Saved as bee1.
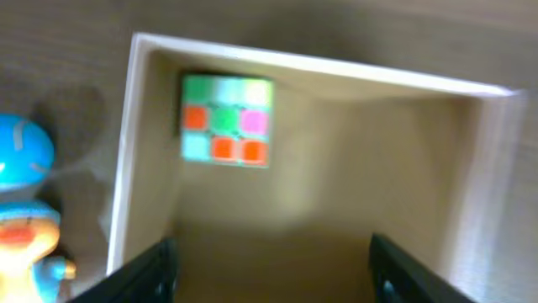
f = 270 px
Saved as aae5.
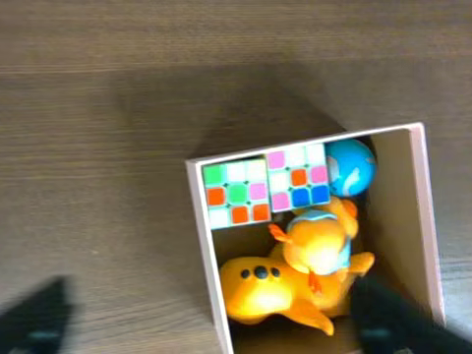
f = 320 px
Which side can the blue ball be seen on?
right
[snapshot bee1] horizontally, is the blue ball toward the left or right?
left
